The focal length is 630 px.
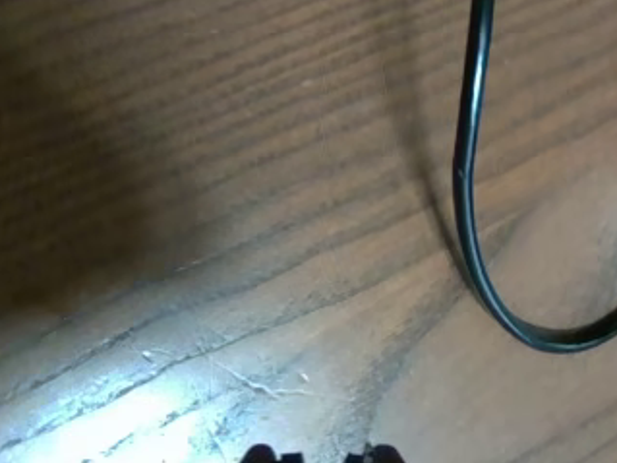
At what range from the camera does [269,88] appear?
14.1 cm

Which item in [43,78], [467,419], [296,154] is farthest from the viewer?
[467,419]

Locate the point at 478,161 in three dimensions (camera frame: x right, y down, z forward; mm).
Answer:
(46, -19, 168)

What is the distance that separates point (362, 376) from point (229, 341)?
1.49 inches

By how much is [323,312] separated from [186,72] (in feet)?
0.208

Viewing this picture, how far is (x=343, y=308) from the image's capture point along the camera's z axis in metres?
0.155

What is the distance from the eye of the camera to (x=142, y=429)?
0.136m

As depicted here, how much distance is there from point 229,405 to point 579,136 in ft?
0.411

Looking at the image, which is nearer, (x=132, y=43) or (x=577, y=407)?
(x=132, y=43)

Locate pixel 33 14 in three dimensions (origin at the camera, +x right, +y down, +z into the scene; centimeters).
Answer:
(-5.1, -4.1, 12.0)

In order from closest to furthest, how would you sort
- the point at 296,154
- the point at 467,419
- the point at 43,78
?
1. the point at 43,78
2. the point at 296,154
3. the point at 467,419

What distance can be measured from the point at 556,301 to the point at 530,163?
0.139 feet

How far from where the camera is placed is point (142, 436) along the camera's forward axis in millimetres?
136

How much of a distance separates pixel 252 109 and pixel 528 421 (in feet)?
0.406

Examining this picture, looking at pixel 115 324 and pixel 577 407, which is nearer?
pixel 115 324

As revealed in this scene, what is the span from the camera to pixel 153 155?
13.2 centimetres

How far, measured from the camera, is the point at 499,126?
0.170m

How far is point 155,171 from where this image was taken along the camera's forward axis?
133 mm

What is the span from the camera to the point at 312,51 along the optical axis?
0.145 m

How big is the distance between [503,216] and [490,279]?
1.8 centimetres

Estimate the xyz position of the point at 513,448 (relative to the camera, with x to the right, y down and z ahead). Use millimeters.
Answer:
(62, 65, 184)

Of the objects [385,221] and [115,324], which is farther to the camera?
[385,221]

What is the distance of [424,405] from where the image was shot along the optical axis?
0.552ft
